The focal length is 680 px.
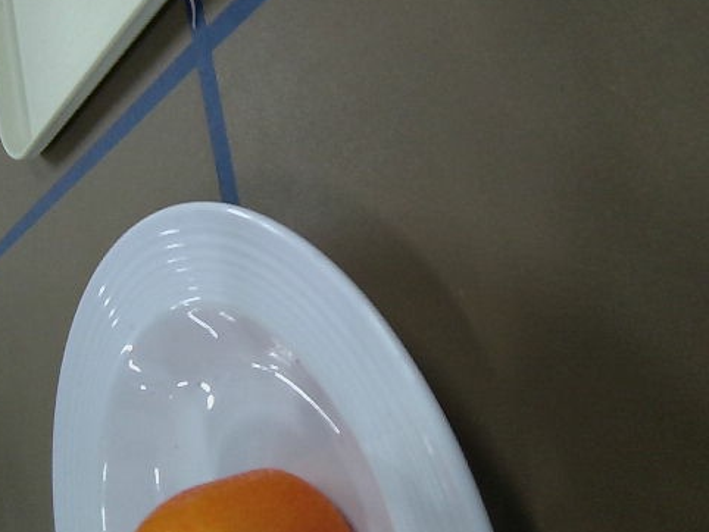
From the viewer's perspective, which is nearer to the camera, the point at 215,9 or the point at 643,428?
the point at 643,428

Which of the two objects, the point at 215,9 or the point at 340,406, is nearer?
the point at 340,406

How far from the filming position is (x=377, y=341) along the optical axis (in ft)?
0.476

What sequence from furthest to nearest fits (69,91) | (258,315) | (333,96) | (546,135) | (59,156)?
1. (59,156)
2. (69,91)
3. (333,96)
4. (258,315)
5. (546,135)

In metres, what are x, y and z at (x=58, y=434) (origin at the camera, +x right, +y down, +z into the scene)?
(-0.123, 0.070, 0.273)

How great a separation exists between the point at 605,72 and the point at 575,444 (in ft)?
0.260

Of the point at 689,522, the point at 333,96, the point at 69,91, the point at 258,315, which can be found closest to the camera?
the point at 689,522

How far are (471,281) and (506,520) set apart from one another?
58 millimetres

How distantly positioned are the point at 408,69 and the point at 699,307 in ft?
0.306

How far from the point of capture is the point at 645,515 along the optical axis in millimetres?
141

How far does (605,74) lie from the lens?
0.476 feet

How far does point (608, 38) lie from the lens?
0.144 m

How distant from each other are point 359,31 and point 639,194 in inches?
3.70

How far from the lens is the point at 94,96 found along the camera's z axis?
323mm

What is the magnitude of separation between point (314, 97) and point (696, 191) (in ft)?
0.378

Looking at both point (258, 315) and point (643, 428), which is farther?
point (258, 315)

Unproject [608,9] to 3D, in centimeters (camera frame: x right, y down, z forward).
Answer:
(5.2, -5.3, 14.4)

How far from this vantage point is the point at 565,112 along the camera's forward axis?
0.497ft

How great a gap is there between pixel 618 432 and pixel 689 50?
7.6 cm

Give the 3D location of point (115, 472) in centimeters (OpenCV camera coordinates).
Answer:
(-9.3, 8.0, 25.7)

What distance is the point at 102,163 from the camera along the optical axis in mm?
319

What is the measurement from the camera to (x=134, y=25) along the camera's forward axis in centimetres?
27.0

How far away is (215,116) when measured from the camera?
0.817 ft
